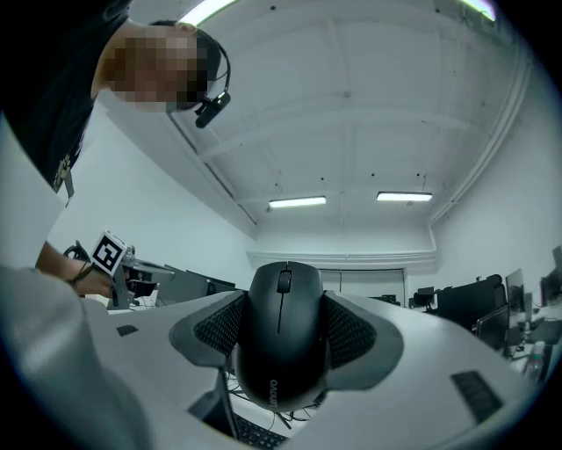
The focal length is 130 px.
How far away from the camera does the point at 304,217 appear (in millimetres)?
4246

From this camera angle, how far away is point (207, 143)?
2.397 metres

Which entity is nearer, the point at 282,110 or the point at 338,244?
the point at 282,110

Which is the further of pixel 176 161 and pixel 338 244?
pixel 338 244

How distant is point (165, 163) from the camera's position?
178.7cm

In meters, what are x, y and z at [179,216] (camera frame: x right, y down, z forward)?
(-1.884, -0.152, 2.071)

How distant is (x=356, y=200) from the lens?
127.07 inches

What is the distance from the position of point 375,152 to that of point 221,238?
3.836 m

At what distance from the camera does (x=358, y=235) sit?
11.201ft

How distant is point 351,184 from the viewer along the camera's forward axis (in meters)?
2.755

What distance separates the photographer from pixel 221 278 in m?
2.895

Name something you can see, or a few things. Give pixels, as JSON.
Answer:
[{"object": "mouse", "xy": [284, 352]}]

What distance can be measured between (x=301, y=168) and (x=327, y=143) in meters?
0.767

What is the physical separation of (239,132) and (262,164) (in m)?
0.842

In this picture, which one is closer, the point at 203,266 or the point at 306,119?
the point at 306,119

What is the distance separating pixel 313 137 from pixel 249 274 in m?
4.046

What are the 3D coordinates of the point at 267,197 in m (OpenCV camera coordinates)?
(-0.403, -0.737, 3.473)

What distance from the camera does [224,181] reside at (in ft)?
10.663
